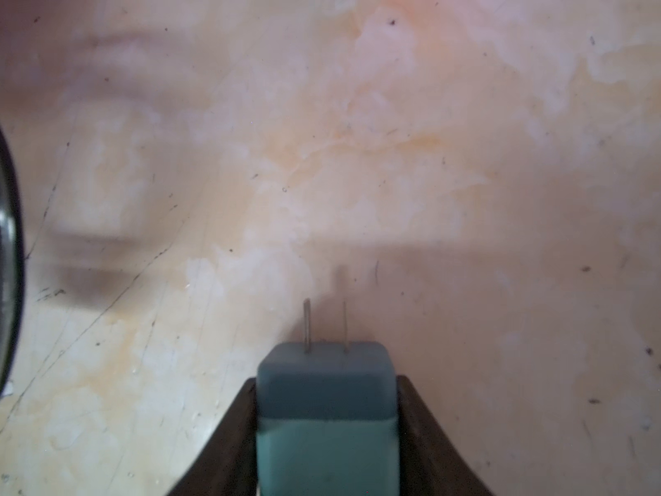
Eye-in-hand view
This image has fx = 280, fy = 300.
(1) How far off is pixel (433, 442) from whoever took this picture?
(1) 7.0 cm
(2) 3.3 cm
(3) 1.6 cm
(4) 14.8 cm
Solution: 1
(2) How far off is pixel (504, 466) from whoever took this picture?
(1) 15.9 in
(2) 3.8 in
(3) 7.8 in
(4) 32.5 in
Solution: 2
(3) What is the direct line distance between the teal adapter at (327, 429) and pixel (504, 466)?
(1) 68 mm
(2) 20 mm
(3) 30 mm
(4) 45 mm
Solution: 1
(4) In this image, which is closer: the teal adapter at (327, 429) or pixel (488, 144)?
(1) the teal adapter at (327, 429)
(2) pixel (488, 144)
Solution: 1
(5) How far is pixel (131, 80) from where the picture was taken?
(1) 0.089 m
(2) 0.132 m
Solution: 2
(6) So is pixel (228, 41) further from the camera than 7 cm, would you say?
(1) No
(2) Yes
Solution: 2
